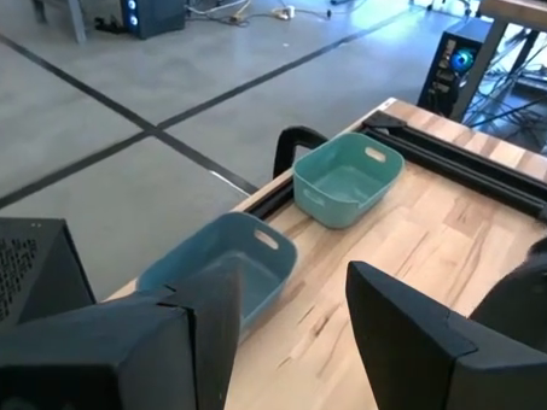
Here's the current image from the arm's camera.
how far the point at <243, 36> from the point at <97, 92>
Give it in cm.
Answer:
Roughly 144.0 cm.
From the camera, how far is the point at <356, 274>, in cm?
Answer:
Depth: 9.8 cm.
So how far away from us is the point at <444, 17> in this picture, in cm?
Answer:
Approximately 415.5 cm.
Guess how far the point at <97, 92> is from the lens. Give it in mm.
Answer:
2484 mm, roughly.
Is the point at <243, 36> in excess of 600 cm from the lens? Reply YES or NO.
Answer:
NO
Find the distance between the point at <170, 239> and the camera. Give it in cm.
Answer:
It's about 159.7 cm away.
